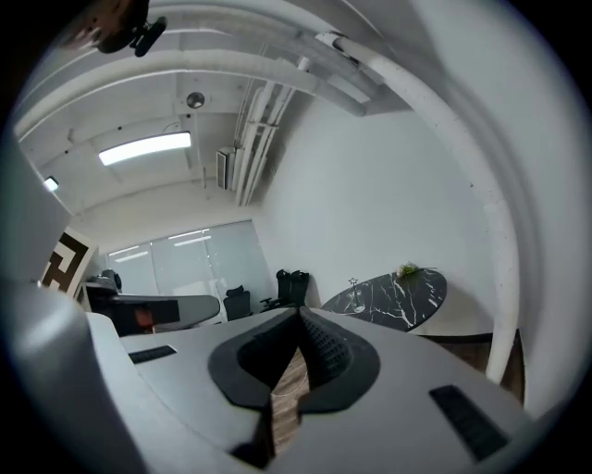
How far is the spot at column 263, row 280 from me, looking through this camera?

297.5 cm.

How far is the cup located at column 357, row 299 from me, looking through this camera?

89.1 cm.

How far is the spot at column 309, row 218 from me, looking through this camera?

192.7 cm.

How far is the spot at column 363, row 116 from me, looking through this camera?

95.2 cm.

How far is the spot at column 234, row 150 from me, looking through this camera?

203.4 cm.

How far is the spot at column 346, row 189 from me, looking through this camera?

132.9 cm.

